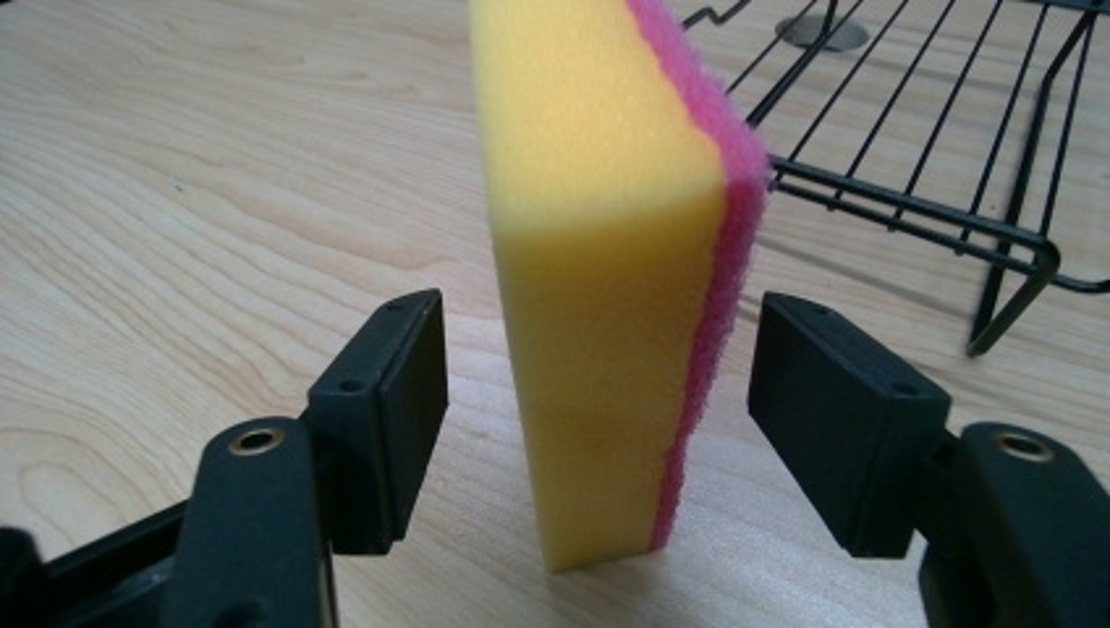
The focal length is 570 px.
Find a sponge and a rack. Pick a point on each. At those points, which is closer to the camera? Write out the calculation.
Sponge: pixel (626, 158), depth: about 6.0 cm
Rack: pixel (972, 87), depth: about 27.0 cm
Comparison: 6.0 < 27.0
Closer: sponge
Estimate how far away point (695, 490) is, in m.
0.148
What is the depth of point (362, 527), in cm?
7.3
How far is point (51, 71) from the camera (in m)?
0.347
